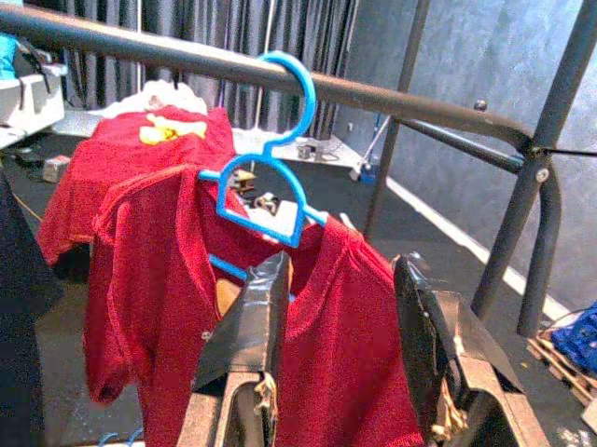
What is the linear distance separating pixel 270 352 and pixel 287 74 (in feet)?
0.763

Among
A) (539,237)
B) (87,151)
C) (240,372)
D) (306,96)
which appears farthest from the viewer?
(87,151)

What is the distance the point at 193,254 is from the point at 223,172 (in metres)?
0.075

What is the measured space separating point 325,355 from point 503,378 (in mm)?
227

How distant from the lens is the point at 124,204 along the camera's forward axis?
0.343 metres

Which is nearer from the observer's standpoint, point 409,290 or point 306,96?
point 409,290

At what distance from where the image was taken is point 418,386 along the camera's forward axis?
7.9cm

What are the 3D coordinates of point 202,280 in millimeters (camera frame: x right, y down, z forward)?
(-81, 52, 317)

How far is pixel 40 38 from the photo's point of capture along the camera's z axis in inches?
9.12

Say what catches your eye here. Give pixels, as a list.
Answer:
- hanger (265, 182)

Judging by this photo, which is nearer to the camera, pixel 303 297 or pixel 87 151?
pixel 303 297

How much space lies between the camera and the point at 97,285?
14.85 inches

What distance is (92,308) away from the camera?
1.267 ft

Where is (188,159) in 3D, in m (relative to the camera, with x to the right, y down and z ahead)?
(-0.368, -0.198, 1.254)

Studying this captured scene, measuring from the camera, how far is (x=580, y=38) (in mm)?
320

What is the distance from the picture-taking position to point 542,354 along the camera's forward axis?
1.285m

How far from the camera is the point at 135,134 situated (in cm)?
134.4

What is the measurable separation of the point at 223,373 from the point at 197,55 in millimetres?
234
